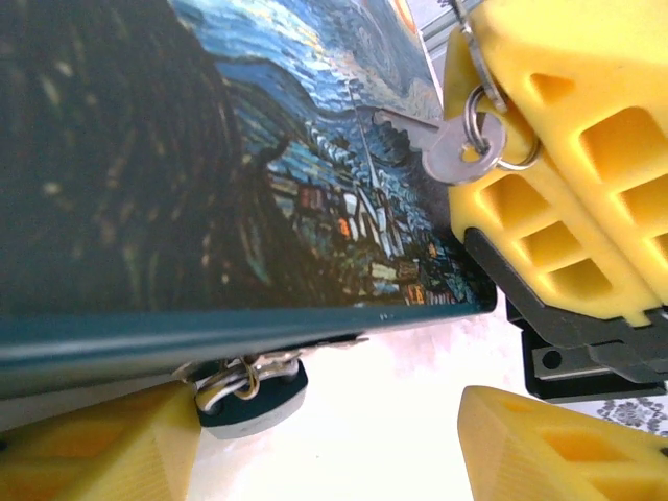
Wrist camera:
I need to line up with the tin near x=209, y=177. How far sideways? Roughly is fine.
Left 13 mm.
